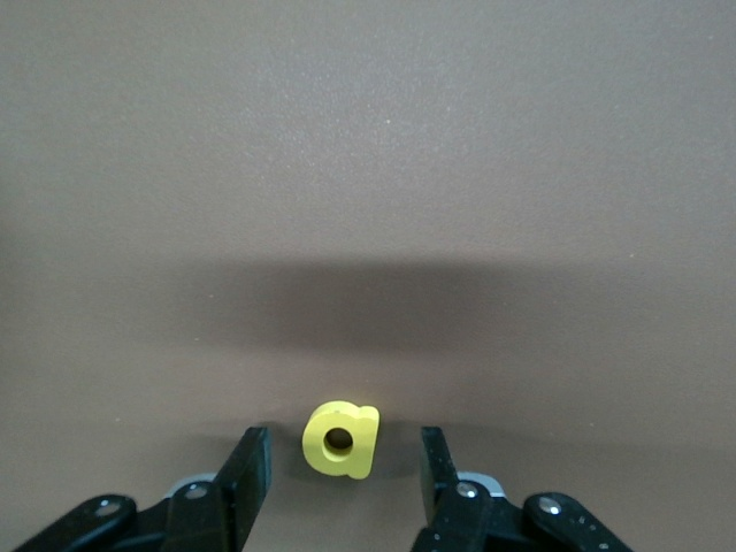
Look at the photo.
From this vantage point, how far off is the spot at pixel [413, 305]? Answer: 5.9 inches from the camera.
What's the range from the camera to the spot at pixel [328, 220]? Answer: Depth: 5.8 inches.
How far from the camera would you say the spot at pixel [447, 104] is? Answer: Maybe 5.5 inches.
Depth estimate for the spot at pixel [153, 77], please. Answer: It's roughly 5.6 inches from the lens.
